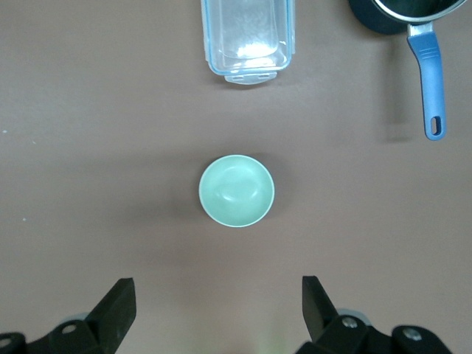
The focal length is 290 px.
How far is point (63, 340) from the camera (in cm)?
9.7
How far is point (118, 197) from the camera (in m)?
0.57
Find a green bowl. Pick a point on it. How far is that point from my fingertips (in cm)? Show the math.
Where the fingertips would meet: at (219, 282), depth ≈ 16.4 cm
Green bowl: at (237, 189), depth ≈ 55.7 cm
Forward = object depth − fingertip depth = 55.7 − 16.4 = 39.3 cm
Right of the fingertips ≈ 0.9 cm
Down from the fingertips ≈ -3.7 cm
Straight-line distance = √(forward² + right² + down²) = √(39.3² + 0.9² + (-3.7)²) = 39.5 cm
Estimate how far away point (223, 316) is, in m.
0.63
